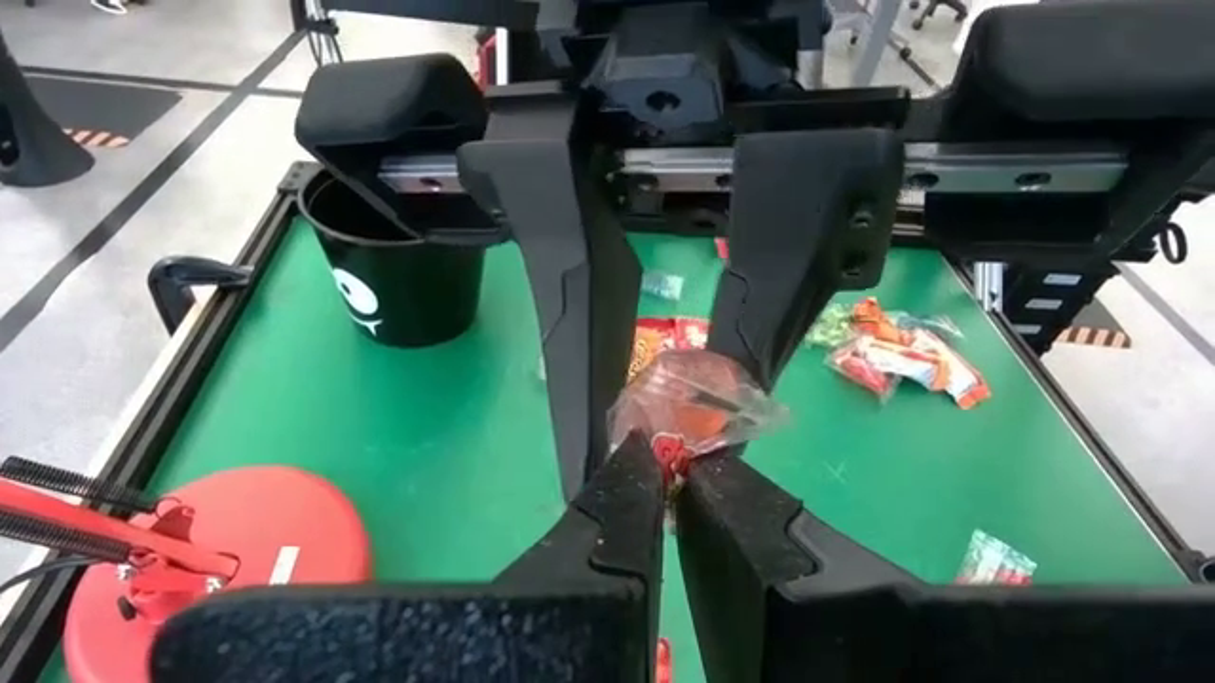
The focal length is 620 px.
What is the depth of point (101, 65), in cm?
265.5
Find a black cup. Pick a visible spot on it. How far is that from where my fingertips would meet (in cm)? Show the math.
Where the fingertips would meet: pixel (670, 455), depth ≈ 11.0 cm
Black cup: pixel (407, 281), depth ≈ 45.6 cm
Ahead = object depth - fingertip depth = 45.6 - 11.0 = 34.6 cm
Right of the fingertips ≈ -16.3 cm
Down from the fingertips ≈ -6.8 cm
Straight-line distance = √(ahead² + right² + down²) = √(34.6² + (-16.3)² + (-6.8)²) = 38.8 cm
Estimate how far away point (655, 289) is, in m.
0.608
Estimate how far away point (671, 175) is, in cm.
14.5
